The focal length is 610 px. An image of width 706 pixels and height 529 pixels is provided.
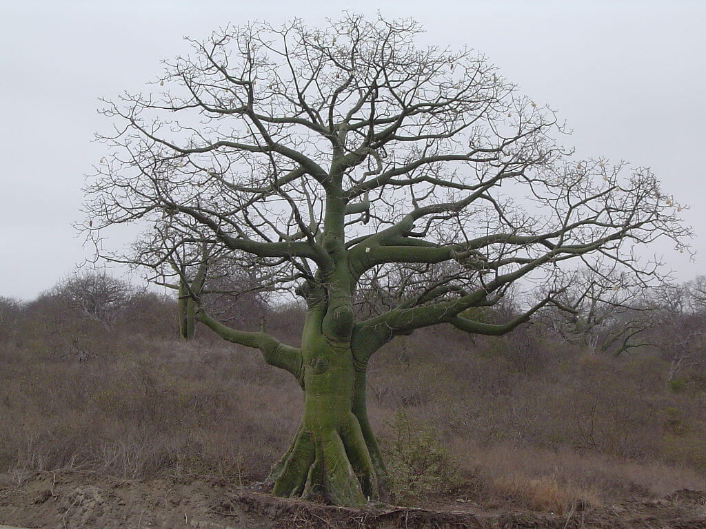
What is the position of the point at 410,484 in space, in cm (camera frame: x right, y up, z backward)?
(86, -328, -909)

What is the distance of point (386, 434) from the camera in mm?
14242

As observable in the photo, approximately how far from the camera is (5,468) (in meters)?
9.34

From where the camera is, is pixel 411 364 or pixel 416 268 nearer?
pixel 416 268

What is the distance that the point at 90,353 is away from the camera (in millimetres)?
21531

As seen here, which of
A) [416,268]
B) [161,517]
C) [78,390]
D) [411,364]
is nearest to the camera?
[161,517]

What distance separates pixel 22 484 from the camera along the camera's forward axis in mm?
7270

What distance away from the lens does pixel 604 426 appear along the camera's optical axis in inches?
674

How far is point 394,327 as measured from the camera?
8.77m

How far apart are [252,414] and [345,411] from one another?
28.1 feet

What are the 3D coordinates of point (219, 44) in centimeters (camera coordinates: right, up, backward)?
(-186, 307, -850)

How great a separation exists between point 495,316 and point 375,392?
775 cm

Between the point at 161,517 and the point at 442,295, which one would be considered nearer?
the point at 161,517

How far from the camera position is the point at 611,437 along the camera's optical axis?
16.5m

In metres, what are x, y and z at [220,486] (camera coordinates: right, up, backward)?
(-1.56, -2.62, -7.20)

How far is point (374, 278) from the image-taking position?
9.78 meters

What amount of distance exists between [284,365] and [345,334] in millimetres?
1283

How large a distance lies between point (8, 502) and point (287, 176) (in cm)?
540

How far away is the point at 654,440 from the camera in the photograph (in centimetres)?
1686

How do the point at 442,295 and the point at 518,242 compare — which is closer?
the point at 518,242

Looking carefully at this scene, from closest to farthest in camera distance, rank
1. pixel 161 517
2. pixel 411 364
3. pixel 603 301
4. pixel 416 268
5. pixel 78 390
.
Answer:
pixel 161 517 → pixel 603 301 → pixel 416 268 → pixel 78 390 → pixel 411 364

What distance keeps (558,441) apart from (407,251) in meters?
10.2

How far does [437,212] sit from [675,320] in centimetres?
2216
